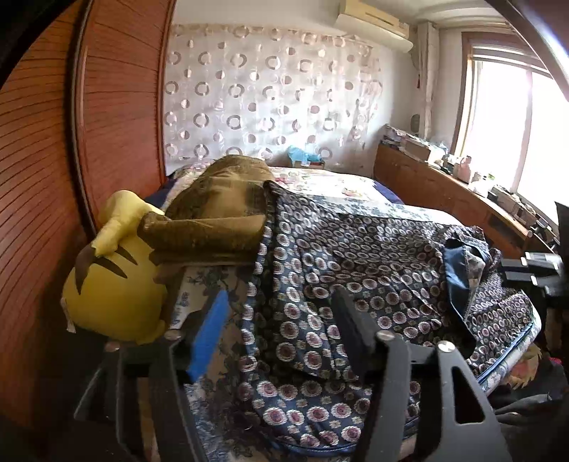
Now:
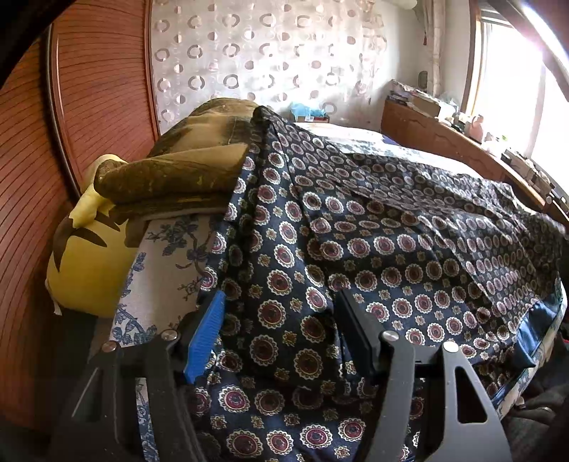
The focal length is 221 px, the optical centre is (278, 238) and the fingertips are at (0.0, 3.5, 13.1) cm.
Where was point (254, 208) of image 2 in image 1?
[272, 264]
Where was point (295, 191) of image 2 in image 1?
[298, 251]
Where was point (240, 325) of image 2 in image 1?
[267, 344]
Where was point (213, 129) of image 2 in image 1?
[236, 195]
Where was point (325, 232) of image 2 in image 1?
[315, 283]
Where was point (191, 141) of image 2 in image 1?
[220, 205]
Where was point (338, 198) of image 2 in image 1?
[323, 258]
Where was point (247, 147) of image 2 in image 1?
[265, 217]
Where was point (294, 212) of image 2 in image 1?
[298, 266]
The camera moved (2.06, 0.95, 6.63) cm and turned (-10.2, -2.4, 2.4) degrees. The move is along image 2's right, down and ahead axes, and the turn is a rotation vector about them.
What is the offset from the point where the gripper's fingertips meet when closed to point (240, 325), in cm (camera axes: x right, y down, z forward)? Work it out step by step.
Same point in image 1: (267, 344)
Lens distortion: small
With the camera's turn undone = (267, 344) rotated by (10.2, 2.4, -2.4) degrees = (280, 299)
Disparity in x = 280 - 240 = 40 px
Pixels from centre = 280 - 278 = 2 px
Depth = (focal length · move right - pixels from centre · move ahead) / disparity = (221 · 2.06 - 2 · 6.63) / 40 = (455.26 - 13.26) / 40 = 442 / 40 = 11.1 cm
Right of the camera ≈ -2.0 cm
Down from the camera ≈ 4.6 cm
Offset = (right, down, depth) - fingertips = (-2.0, 4.6, 11.1) - (0.0, 3.5, 13.1) = (-2.0, 1.1, -2.0) cm
Between the fingers? maybe
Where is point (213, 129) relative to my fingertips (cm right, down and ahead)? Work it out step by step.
Same point in image 1: (236, 195)
Lens distortion: too large to triangulate
Estimated depth ≈ 20.0 cm
Right of the camera ≈ -6.6 cm
Down from the camera ≈ -11.2 cm
Offset = (right, down, depth) - fingertips = (-6.6, -11.2, 20.0) - (0.0, 3.5, 13.1) = (-6.6, -14.7, 6.9) cm
Between the fingers? no
